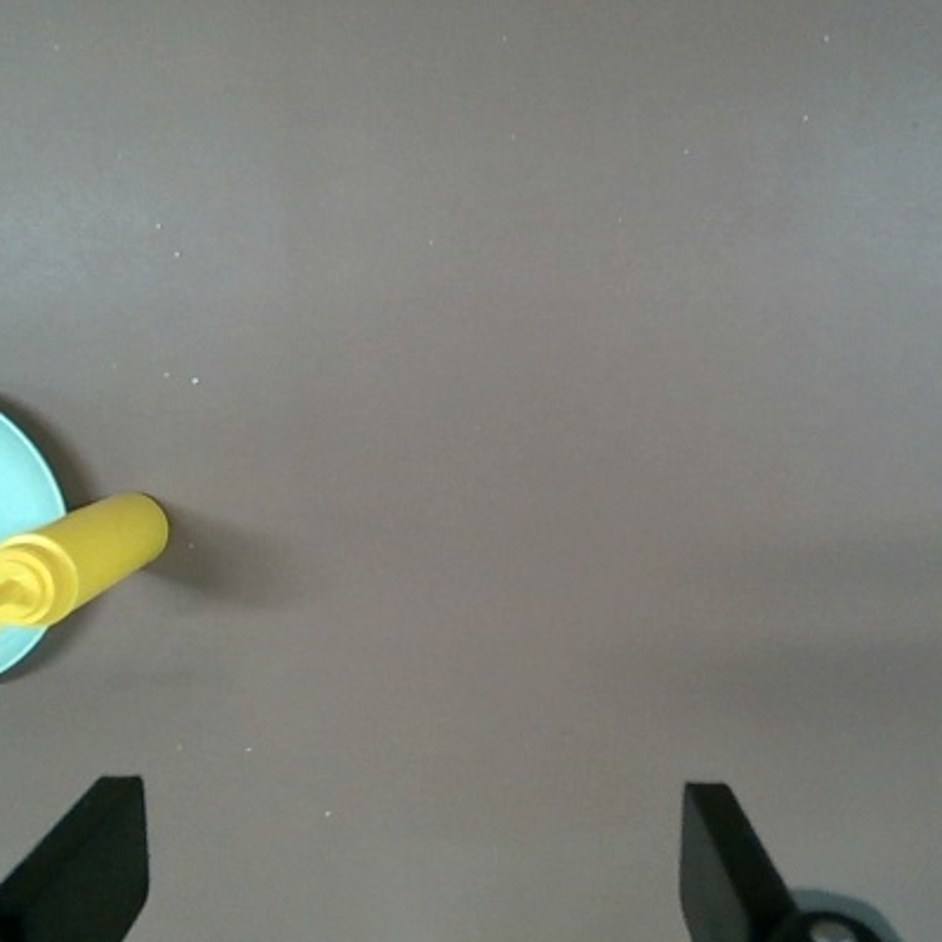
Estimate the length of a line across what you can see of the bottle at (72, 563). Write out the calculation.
Actual size: about 4.2 cm
Edges: (55, 523), (87, 599)
Size in pixels = sqrt((87 - 55)^2 + (599 - 523)^2) = 82 px
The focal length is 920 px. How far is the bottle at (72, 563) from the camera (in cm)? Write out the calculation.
Depth = focal length * actual size / size in pixels = 920 * 4.2 / 82 = 47.1 cm
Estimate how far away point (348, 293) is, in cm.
55.4
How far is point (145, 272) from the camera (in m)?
0.555
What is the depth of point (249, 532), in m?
0.575
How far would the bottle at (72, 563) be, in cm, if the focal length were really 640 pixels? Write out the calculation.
Depth = focal length * actual size / size in pixels = 640 * 4.2 / 82 = 32.8 cm
